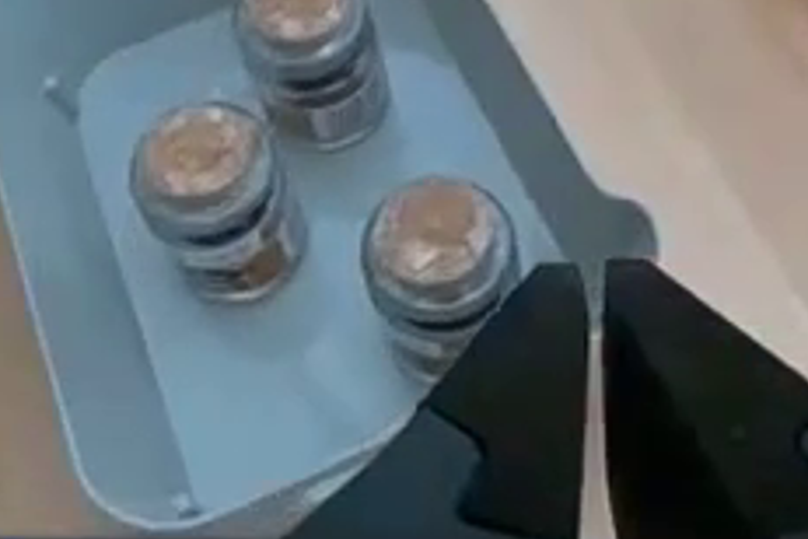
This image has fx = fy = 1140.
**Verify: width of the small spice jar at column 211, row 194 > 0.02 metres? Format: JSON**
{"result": true}

